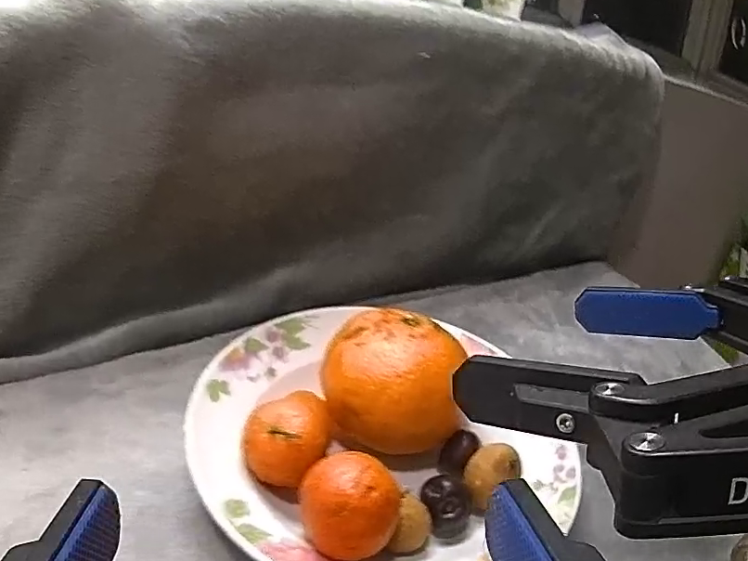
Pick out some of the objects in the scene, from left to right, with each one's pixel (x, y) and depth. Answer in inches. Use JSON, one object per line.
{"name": "orange fruit", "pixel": [282, 438], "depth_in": 8.9}
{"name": "orange fruit", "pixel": [387, 374], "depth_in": 9.5}
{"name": "small brown fruit", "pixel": [413, 530], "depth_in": 8.5}
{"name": "dark purple fruit", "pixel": [446, 498], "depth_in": 8.9}
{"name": "small brown fruit", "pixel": [493, 464], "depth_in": 9.1}

